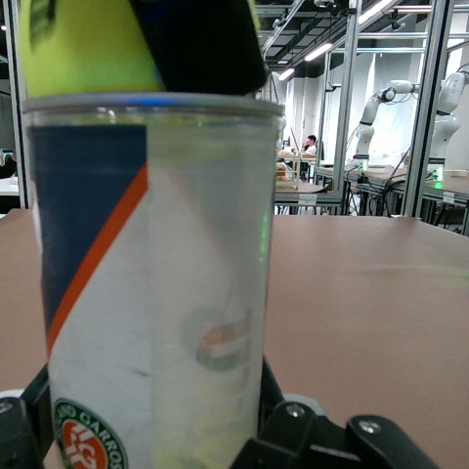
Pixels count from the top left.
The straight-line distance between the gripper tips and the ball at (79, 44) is 13cm.
